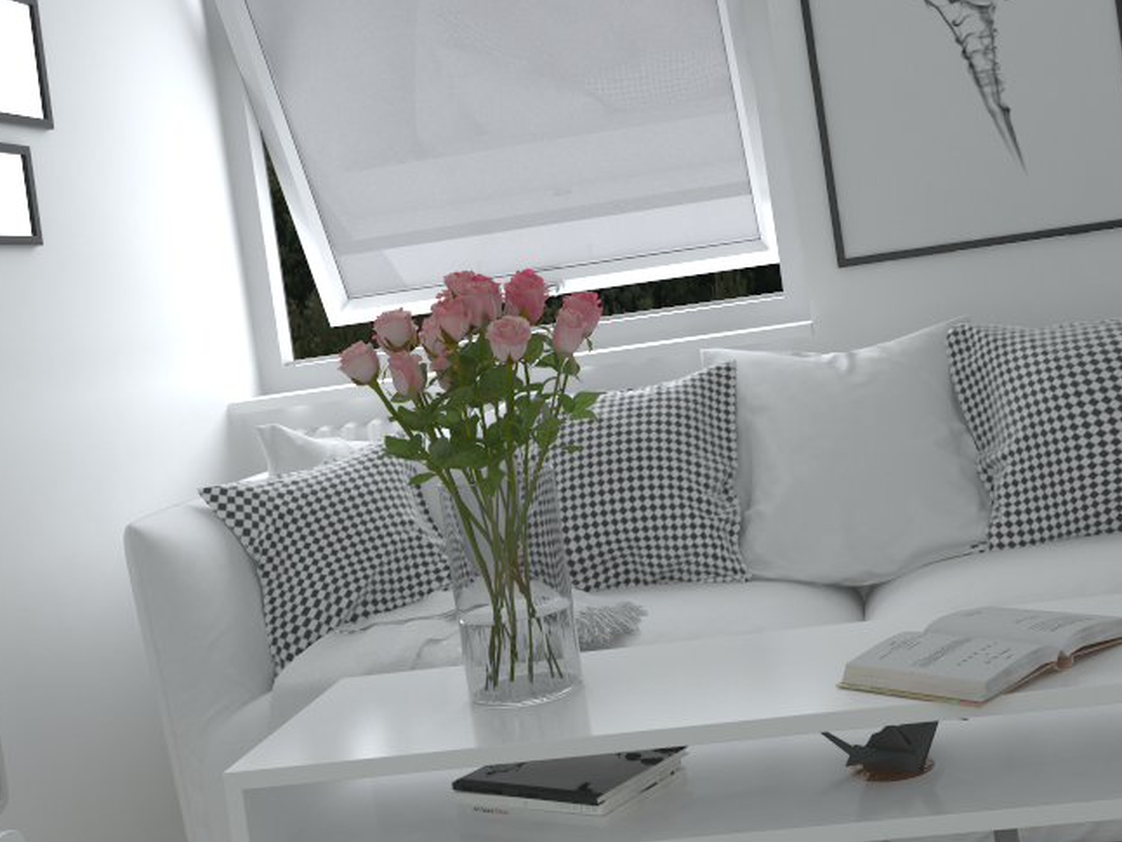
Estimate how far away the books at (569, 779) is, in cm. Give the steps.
Edges: (452, 790), (678, 767)
True span ≈ 31.3 cm
Apparent span = √((678 − 452)² + (790 − 767)²) = 227 px
Focal length ≈ 1540 px
Depth = focal length × true span / apparent span = 1540 × 31.3 / 227 = 212.3 cm
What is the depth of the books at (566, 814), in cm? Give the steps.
Edges: (456, 805), (687, 776)
True span ≈ 32.1 cm
Apparent span = √((687 − 456)² + (805 − 776)²) = 233 px
Depth = focal length × true span / apparent span = 1540 × 32.1 / 233 = 212.2 cm
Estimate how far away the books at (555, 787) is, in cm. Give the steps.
Edges: (454, 797), (685, 776)
True span ≈ 31.9 cm
Apparent span = √((685 − 454)² + (797 − 776)²) = 232 px
Depth = focal length × true span / apparent span = 1540 × 31.9 / 232 = 211.8 cm
